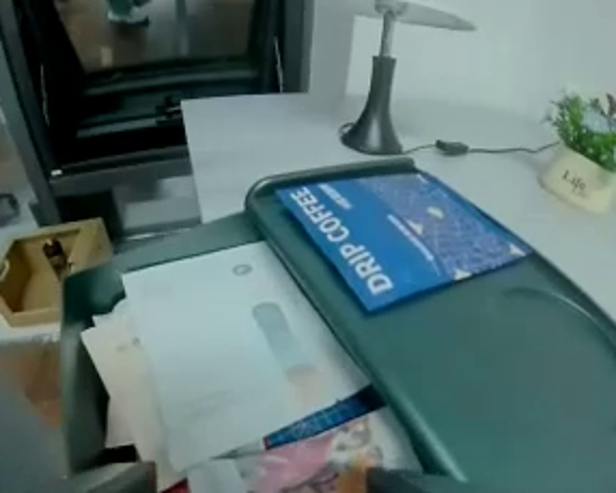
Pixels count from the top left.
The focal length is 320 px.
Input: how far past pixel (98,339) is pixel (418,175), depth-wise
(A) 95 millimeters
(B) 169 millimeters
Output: (A) 95 millimeters
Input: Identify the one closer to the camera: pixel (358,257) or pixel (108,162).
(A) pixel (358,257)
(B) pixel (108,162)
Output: (A) pixel (358,257)
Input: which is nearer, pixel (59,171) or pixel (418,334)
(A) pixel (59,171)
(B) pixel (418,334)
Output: (B) pixel (418,334)
